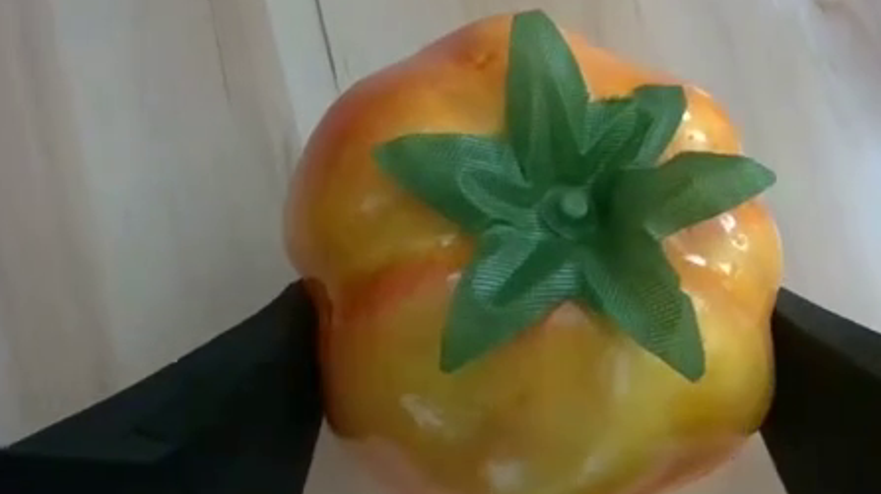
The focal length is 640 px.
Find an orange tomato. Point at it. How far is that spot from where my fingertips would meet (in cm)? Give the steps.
Where the fingertips would meet: pixel (551, 317), depth ≈ 10.9 cm
Orange tomato: pixel (525, 445), depth ≈ 7.6 cm
Ahead = object depth − fingertip depth = 7.6 − 10.9 = -3.3 cm
Right of the fingertips ≈ -0.6 cm
Down from the fingertips ≈ 1.0 cm
Total distance = √(ahead² + right² + down²) = √((-3.3)² + (-0.6)² + 1.0²) = 3.5 cm
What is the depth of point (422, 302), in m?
0.077
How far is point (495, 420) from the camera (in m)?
0.076
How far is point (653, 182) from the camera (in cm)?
7.9
